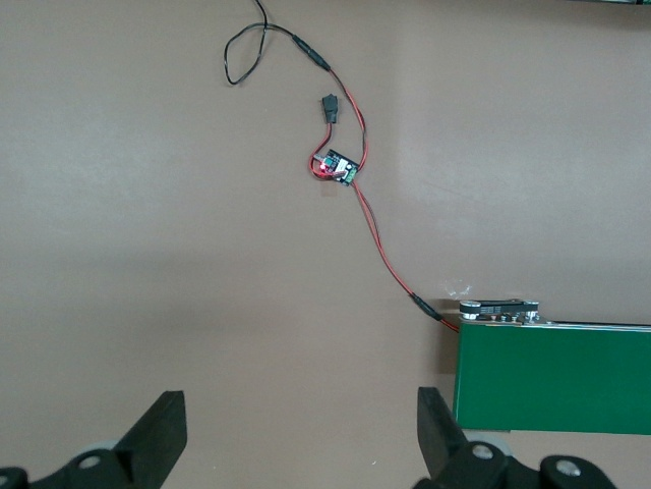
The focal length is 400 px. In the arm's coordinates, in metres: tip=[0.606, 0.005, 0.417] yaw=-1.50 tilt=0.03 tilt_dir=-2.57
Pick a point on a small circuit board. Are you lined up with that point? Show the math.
Small circuit board: at (336, 163)
Spot straight below the gripper: (318, 259)
Offset right in the image ≈ 0.028 m
Offset up in the image ≈ 0.139 m
Image right, in the arm's axes = (cos(yaw), sin(yaw)) = (cos(-1.50), sin(-1.50)) = (0.071, -0.997)
Image up, in the arm's axes = (-sin(yaw), cos(yaw)) = (0.997, 0.071)
Move = offset right × image right + offset up × image up = 0.028 × (0.071, -0.997) + 0.139 × (0.997, 0.071) = (0.141, -0.018) m
New position = tip + move = (0.606, 0.005) + (0.141, -0.018) = (0.747, -0.013) m
Distance to move = √(0.141² + (-0.018)²) = 0.142 m
Lined up (within 0.02 m)? 0.142 ≥ 0.02, so no
